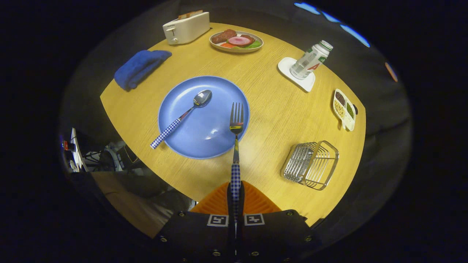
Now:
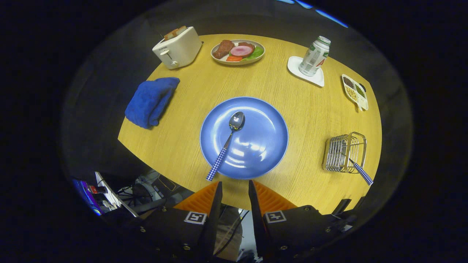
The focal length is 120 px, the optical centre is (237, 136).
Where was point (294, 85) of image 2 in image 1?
[277, 82]
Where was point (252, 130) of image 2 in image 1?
[214, 111]
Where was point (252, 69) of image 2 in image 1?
[241, 58]
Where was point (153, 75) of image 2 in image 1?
[153, 47]
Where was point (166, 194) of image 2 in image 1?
[126, 165]
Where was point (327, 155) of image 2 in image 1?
[289, 160]
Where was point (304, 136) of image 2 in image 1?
[268, 131]
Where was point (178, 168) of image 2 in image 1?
[134, 133]
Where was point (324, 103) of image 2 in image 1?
[303, 107]
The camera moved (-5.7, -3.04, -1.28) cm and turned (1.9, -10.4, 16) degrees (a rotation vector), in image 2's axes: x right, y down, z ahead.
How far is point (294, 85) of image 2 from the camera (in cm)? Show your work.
Match in image 1: (277, 82)
Lens distortion: too large to triangulate
Estimated depth ≈ 30.8 cm
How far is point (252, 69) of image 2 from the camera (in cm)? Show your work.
Match in image 1: (241, 58)
Lens distortion: too large to triangulate
Estimated depth ≈ 33.2 cm
